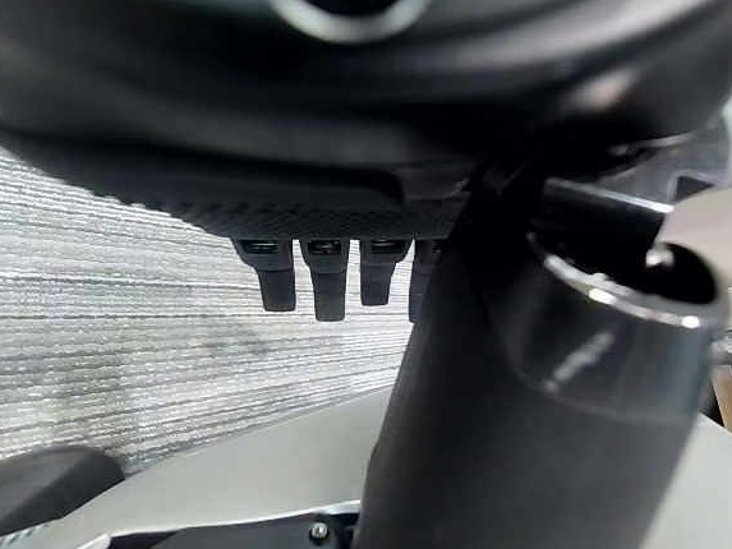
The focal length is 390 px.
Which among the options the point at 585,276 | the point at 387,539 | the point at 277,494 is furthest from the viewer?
the point at 277,494

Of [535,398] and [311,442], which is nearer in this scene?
[535,398]

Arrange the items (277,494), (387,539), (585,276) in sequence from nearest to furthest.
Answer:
1. (585,276)
2. (387,539)
3. (277,494)

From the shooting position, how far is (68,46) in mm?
44

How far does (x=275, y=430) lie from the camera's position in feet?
0.567

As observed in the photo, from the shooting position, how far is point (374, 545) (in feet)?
0.254

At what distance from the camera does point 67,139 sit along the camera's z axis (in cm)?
5.5

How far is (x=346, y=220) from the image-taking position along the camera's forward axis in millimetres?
77

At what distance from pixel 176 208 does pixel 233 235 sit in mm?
18

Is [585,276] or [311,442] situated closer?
[585,276]

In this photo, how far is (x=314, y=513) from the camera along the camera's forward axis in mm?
113

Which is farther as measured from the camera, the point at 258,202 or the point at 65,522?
the point at 65,522

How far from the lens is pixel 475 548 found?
0.210 ft

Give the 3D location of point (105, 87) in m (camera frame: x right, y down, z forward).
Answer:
(-0.032, -0.023, 0.048)

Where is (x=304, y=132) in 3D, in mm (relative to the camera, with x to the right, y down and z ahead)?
(-8, -19, 52)

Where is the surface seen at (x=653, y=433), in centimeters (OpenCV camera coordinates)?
(4.1, 2.3, 5.5)

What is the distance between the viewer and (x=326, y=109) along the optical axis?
1.95 inches

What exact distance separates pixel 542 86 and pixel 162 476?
0.168 meters

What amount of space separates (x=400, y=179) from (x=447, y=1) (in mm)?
25

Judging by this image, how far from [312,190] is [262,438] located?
0.447ft

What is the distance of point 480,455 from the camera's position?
2.35 inches

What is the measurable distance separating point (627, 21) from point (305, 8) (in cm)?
3.7
